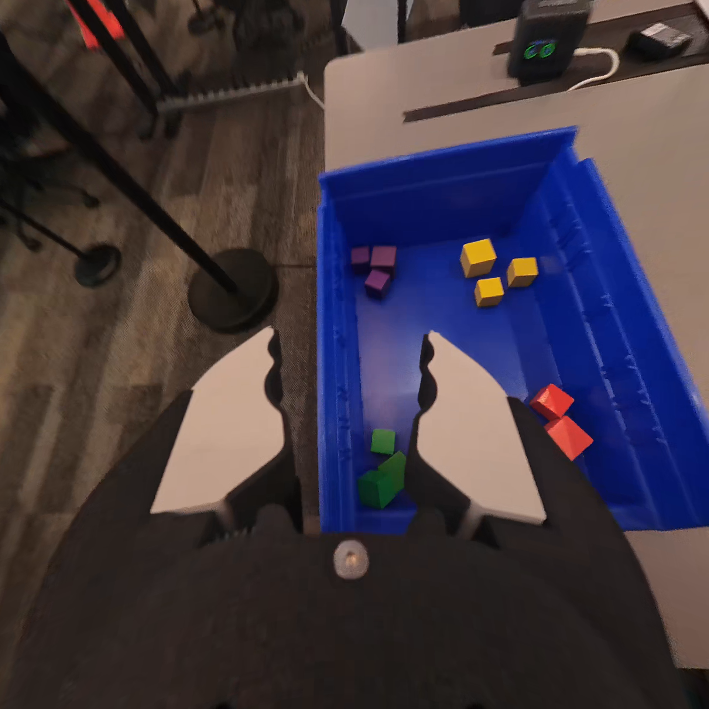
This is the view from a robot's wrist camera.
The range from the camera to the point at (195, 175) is 159.2 cm.
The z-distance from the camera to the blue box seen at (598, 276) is 21.9 cm.
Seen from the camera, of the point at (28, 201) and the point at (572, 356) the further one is the point at (28, 201).
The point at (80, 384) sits 128.6 cm from the camera.
